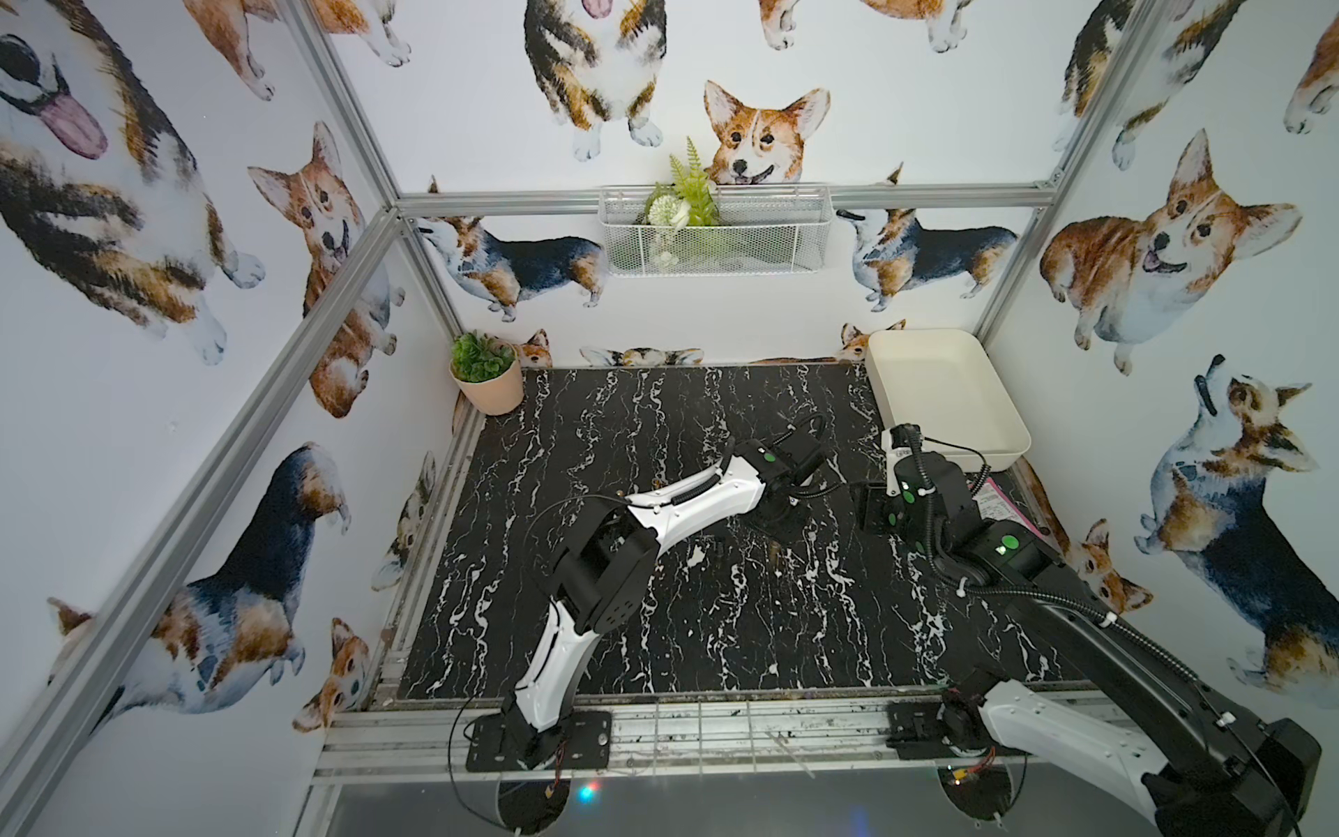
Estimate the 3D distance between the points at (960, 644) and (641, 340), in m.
0.87
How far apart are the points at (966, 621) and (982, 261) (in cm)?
70.5
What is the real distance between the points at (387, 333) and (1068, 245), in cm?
124.2
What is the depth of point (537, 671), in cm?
60.7
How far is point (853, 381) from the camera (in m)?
1.21
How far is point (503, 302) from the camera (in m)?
1.13
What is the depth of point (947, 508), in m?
0.55
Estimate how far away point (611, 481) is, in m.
1.05
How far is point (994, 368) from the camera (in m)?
1.13
